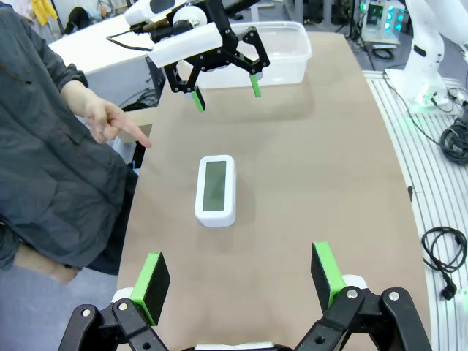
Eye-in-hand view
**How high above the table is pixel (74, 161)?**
98 millimeters

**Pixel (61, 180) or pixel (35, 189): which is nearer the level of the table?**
pixel (61, 180)

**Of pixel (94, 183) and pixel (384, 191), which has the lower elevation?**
pixel (384, 191)

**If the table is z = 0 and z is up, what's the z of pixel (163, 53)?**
337 millimeters

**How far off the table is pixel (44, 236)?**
51 millimeters

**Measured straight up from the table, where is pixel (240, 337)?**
0 millimeters

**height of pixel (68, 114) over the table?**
166 millimeters

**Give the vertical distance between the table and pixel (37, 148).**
194 millimeters

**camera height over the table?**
471 millimeters

